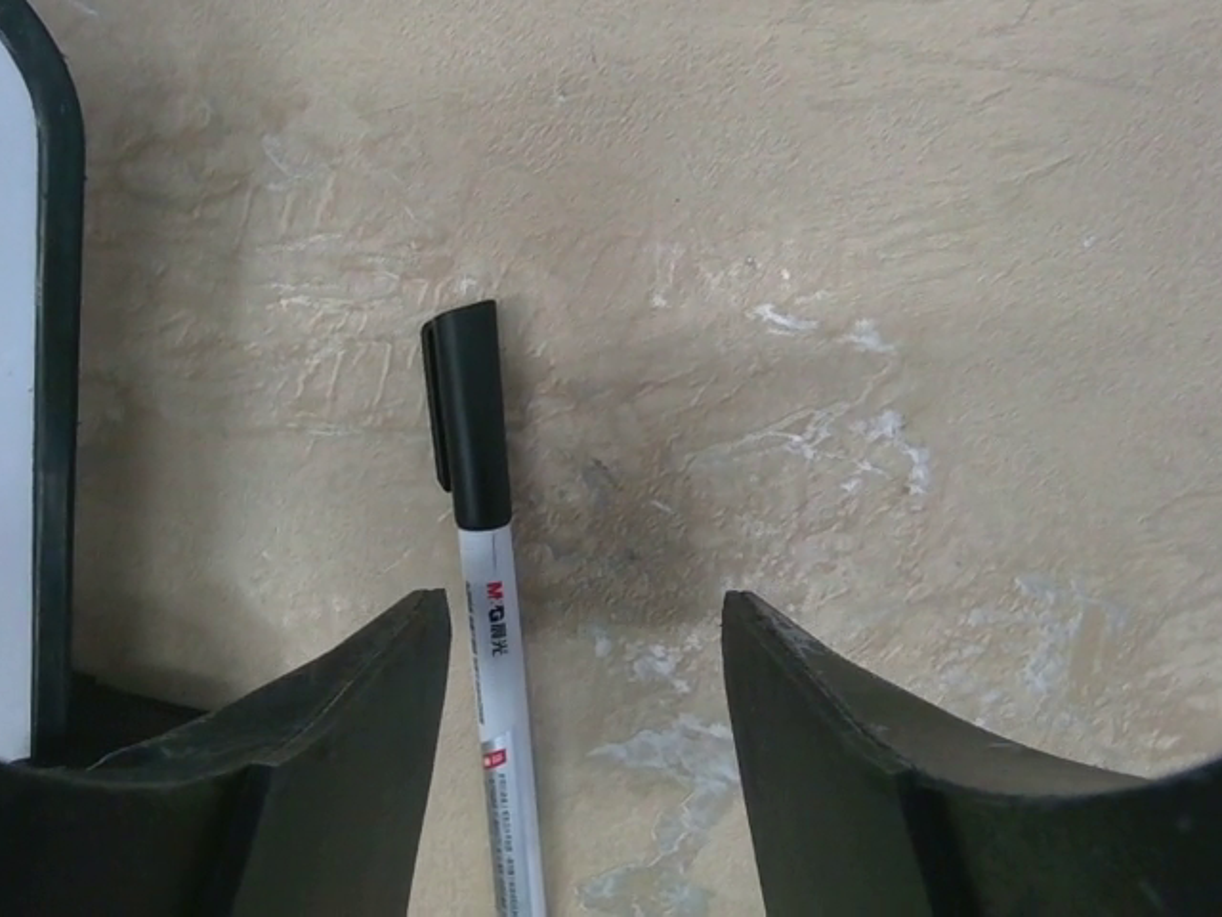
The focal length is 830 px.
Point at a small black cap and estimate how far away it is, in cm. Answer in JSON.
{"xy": [459, 335], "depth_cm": 14.5}
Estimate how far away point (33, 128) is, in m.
0.112
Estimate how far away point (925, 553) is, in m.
0.170
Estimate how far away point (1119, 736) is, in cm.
18.3
